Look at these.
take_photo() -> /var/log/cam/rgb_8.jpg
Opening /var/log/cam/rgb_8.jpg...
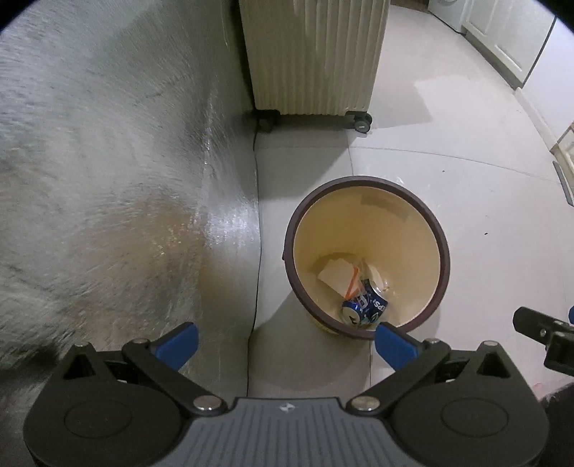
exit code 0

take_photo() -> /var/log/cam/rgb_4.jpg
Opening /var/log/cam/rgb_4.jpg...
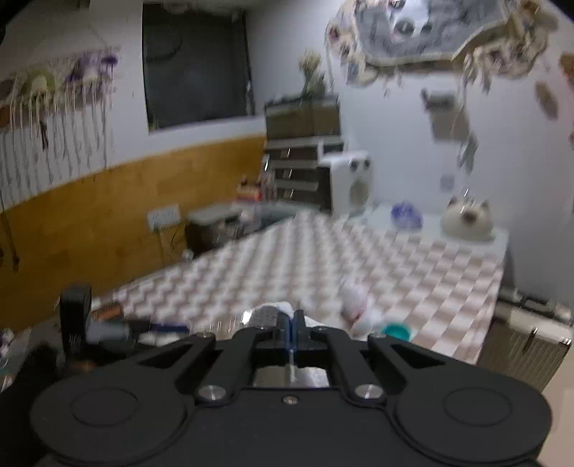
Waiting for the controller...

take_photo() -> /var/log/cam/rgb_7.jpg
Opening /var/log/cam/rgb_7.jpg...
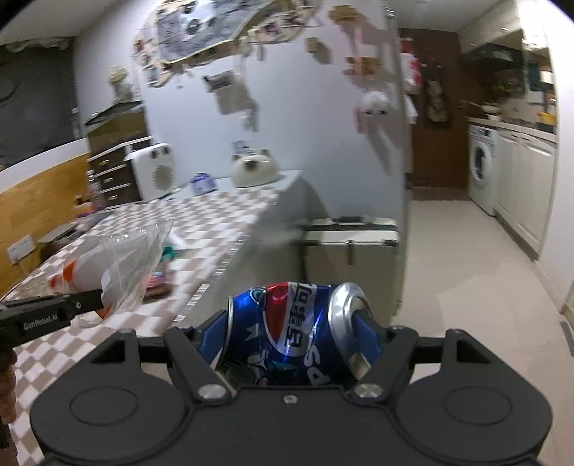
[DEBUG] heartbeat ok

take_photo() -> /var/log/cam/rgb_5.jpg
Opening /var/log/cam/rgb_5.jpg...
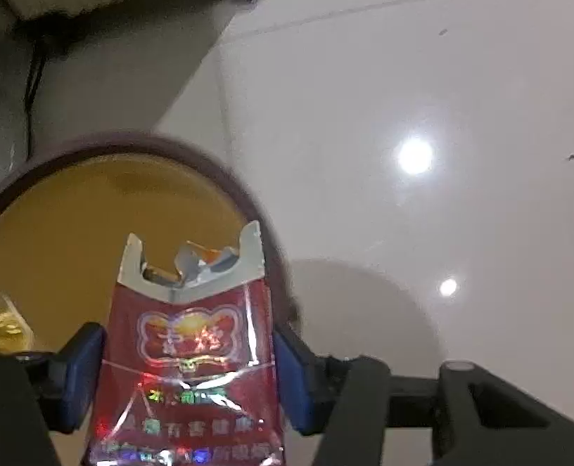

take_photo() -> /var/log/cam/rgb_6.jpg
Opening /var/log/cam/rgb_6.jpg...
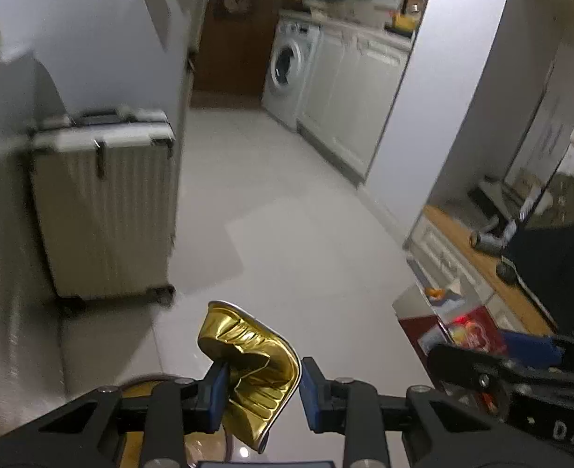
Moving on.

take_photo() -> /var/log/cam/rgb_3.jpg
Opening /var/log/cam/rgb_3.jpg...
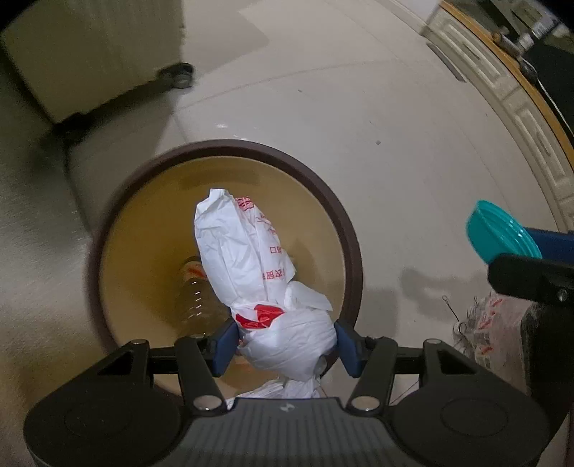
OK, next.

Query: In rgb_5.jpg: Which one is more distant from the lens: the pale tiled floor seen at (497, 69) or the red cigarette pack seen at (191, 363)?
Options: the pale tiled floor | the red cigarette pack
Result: the pale tiled floor
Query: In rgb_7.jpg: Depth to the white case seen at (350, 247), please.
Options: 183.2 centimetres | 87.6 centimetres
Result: 87.6 centimetres
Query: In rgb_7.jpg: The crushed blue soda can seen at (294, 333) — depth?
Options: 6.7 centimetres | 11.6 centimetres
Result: 11.6 centimetres
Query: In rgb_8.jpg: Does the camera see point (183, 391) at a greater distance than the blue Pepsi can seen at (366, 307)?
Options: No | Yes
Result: No
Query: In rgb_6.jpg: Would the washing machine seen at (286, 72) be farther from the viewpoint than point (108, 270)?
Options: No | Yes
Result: Yes
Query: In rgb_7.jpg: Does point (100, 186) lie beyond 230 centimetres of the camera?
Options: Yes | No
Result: No
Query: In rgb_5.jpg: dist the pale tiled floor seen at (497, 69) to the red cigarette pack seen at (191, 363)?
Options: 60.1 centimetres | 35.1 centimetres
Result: 60.1 centimetres
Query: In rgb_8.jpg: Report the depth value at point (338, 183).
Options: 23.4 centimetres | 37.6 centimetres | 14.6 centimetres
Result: 37.6 centimetres
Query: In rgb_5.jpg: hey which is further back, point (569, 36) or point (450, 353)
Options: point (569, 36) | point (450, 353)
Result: point (569, 36)
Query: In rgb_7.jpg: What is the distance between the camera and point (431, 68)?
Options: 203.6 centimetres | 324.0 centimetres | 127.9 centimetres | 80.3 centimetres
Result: 203.6 centimetres
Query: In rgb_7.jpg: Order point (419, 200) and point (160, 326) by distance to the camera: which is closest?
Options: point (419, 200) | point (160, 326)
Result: point (160, 326)
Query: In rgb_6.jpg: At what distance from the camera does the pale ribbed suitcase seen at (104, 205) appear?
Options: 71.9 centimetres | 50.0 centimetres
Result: 71.9 centimetres
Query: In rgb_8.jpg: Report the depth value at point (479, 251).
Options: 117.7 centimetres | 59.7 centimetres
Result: 59.7 centimetres
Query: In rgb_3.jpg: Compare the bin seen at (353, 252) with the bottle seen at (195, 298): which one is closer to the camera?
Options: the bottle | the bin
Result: the bin
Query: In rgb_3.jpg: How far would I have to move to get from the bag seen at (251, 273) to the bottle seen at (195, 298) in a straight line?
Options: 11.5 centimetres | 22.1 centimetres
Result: 22.1 centimetres
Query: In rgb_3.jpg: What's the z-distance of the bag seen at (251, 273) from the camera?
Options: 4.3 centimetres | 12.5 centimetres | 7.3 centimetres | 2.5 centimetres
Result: 12.5 centimetres
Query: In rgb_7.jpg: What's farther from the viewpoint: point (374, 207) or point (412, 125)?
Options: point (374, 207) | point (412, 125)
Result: point (412, 125)
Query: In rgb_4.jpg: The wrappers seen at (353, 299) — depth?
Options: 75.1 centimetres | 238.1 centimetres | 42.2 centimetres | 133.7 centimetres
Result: 42.2 centimetres
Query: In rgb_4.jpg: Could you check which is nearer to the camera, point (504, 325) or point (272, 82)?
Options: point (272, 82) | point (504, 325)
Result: point (504, 325)
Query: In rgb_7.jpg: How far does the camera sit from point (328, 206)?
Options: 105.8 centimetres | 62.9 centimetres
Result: 105.8 centimetres
